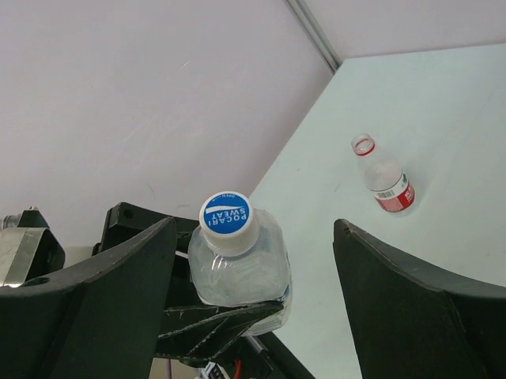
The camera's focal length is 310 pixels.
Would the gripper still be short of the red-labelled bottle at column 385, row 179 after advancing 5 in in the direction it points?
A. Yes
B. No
A
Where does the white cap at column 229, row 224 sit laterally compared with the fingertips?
0.5 in left
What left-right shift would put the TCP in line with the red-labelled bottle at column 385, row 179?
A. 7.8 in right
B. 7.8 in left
A
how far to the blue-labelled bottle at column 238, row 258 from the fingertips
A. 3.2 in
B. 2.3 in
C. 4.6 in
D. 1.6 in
D
